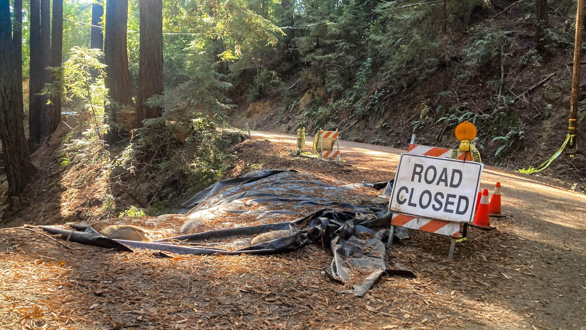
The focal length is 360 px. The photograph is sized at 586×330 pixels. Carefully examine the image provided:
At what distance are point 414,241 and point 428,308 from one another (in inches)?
72.3

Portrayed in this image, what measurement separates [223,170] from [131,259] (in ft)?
23.3

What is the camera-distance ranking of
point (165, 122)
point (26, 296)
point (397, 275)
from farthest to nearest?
point (165, 122) > point (397, 275) > point (26, 296)

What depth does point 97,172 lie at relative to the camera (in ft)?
38.0

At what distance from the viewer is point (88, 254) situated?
3.70 meters

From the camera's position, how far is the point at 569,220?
6633 mm

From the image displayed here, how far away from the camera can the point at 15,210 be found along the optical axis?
11.4 meters

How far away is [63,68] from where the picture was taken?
11688mm

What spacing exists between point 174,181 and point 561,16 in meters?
20.1

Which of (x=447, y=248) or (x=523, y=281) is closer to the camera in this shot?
(x=523, y=281)

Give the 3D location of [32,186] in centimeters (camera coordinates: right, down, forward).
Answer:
(-904, 73, 1233)

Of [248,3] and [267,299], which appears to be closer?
[267,299]

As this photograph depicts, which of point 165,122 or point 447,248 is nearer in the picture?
point 447,248

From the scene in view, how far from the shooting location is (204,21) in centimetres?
1376

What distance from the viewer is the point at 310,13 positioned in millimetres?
28047

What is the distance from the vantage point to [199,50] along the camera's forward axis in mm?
26266

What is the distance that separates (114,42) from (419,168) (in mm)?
14559

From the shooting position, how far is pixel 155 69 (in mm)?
11945

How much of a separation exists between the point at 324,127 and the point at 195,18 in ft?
37.9

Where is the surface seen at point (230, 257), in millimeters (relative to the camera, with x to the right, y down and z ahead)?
(-733, 1073, 4148)

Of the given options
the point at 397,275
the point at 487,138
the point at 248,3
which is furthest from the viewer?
the point at 248,3

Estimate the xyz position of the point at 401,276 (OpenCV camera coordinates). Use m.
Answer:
(1.21, 1.24, 3.96)

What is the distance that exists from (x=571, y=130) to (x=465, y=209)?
437 inches
